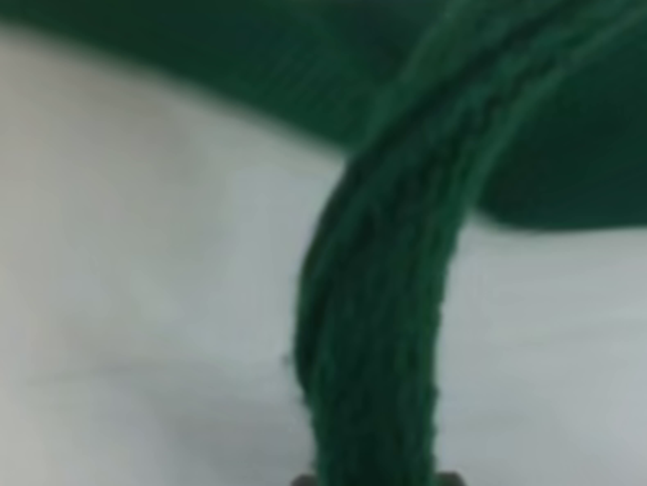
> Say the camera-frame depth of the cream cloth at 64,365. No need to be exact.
18 cm
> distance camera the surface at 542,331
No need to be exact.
18 cm
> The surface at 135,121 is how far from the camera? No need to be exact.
17 cm
